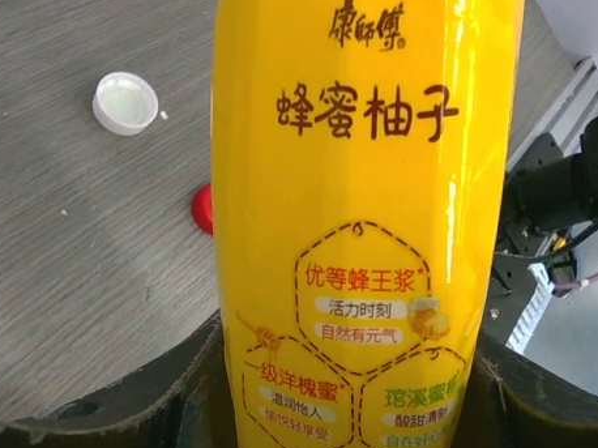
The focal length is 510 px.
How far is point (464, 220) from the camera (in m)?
0.086
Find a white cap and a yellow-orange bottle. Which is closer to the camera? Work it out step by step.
White cap: pixel (125, 103), depth: about 27.0 cm
Yellow-orange bottle: pixel (366, 47), depth: about 7.7 cm
Compare the depths: 7.7 < 27.0
Answer: yellow-orange bottle
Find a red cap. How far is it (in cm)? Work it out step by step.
Position in the image: (201, 207)
Edge pixels: (201, 188), (201, 229)
Span in pixels = 229 - 188 = 41 px
Physical span: about 2.3 cm
Distance from the camera = focal length * physical span / span in pixels = 510 * 2.3 / 41 = 28.6 cm
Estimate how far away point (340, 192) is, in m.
0.083
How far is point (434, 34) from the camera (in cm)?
7.7
